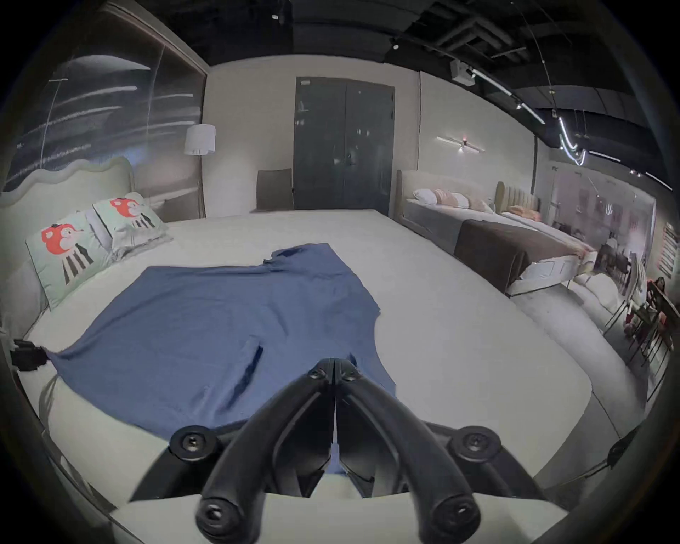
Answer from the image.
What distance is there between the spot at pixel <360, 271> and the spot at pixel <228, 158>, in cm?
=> 279.4
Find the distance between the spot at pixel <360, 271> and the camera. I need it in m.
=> 0.508
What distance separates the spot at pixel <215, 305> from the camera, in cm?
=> 34.6
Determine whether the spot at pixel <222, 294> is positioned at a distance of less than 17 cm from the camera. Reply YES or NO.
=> NO
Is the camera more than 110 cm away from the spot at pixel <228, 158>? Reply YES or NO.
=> YES
